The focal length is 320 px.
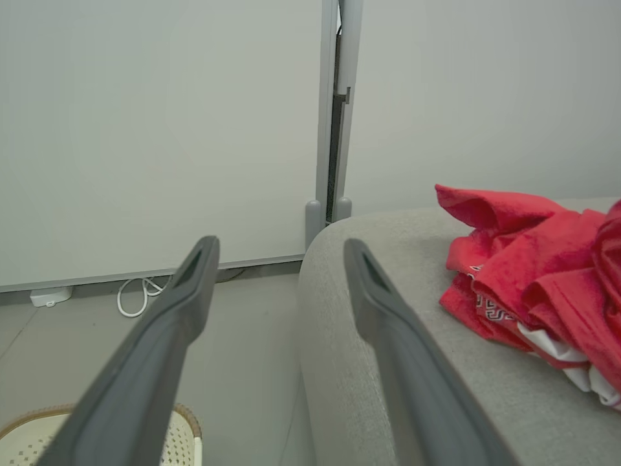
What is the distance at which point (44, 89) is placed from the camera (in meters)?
0.54

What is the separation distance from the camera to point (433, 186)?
0.83 metres

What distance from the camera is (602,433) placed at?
8.35 inches

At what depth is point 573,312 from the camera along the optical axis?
227 millimetres

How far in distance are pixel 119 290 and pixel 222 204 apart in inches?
15.47

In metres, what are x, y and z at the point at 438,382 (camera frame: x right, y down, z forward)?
(0.025, 0.029, 0.064)

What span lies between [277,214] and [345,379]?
527 mm

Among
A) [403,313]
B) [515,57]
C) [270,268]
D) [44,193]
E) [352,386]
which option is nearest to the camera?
[403,313]

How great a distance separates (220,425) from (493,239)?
1.733 feet

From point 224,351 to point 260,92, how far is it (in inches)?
21.79

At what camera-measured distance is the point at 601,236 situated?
240 millimetres

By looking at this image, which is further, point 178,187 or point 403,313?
point 178,187

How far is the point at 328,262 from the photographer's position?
1.394 feet

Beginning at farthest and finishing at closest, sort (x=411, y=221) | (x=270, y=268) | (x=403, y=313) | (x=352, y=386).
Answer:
1. (x=270, y=268)
2. (x=411, y=221)
3. (x=352, y=386)
4. (x=403, y=313)

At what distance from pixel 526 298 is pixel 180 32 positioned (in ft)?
2.12

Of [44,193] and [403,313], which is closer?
[403,313]

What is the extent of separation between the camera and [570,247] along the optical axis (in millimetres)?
264

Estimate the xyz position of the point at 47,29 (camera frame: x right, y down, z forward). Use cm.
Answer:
(-45.7, -35.6, 49.1)

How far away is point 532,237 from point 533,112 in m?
0.66

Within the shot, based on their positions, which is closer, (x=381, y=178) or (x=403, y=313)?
(x=403, y=313)

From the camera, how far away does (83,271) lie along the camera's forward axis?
743mm

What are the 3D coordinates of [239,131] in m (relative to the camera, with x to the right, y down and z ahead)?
(-0.153, -0.215, 0.659)

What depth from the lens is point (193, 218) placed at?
737 millimetres
